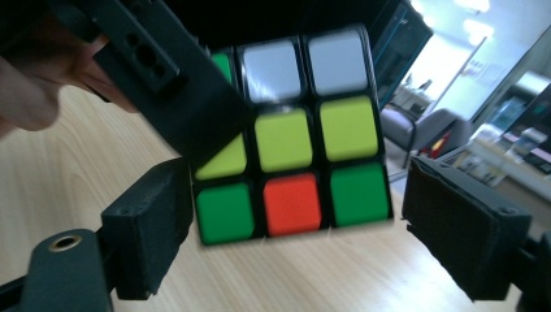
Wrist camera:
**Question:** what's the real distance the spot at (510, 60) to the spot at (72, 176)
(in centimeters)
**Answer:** ~448.0 centimeters.

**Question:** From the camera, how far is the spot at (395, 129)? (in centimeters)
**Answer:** ~294.3 centimeters.

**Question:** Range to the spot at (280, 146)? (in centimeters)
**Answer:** ~7.4 centimeters.

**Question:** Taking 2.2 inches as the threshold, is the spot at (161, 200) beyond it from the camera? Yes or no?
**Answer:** Yes.

